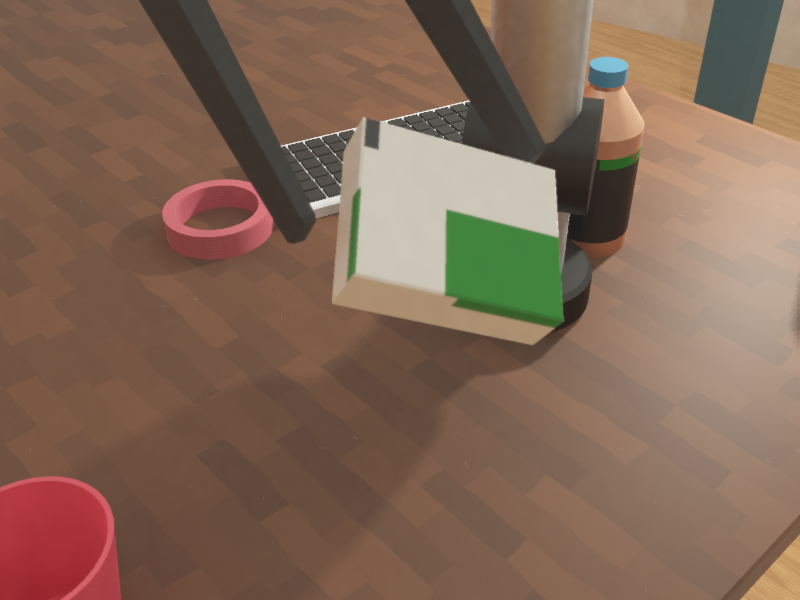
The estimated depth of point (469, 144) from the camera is 60.8 centimeters.
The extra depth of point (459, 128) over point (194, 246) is 15.6 centimeters.
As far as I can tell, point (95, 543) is 48.1 centimeters from the camera.
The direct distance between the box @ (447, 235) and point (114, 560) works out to 27.3 centimeters.
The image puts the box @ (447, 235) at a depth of 28.8 centimeters.
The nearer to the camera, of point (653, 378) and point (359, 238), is point (359, 238).
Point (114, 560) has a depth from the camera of 44.6 centimeters.
